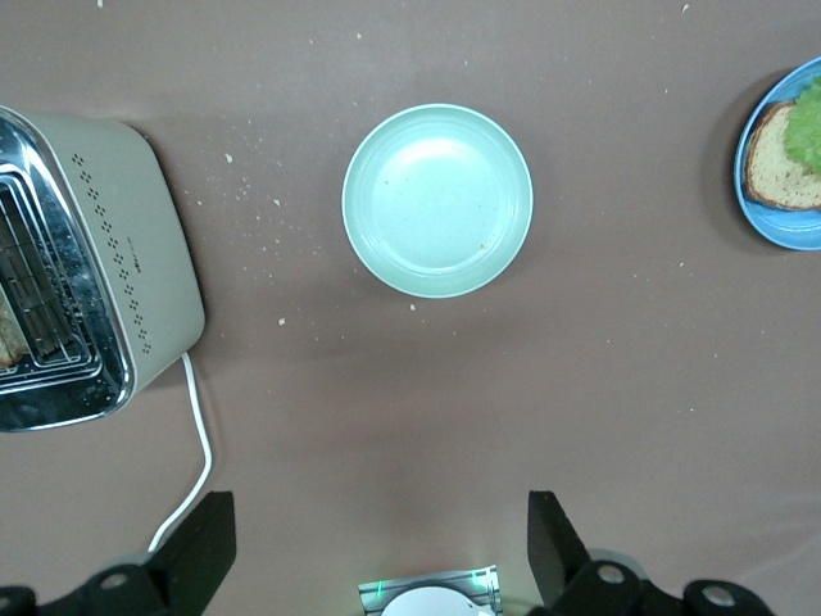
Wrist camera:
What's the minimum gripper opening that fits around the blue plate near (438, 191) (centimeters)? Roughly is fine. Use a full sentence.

The physical width of the blue plate near (438, 191) comes out to 20 cm.

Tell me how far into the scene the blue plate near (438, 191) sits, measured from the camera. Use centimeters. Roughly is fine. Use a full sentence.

The picture puts the blue plate near (438, 191) at a depth of 53 cm.

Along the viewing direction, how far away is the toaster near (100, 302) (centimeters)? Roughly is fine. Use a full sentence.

Looking through the camera, the toaster near (100, 302) is about 38 cm away.

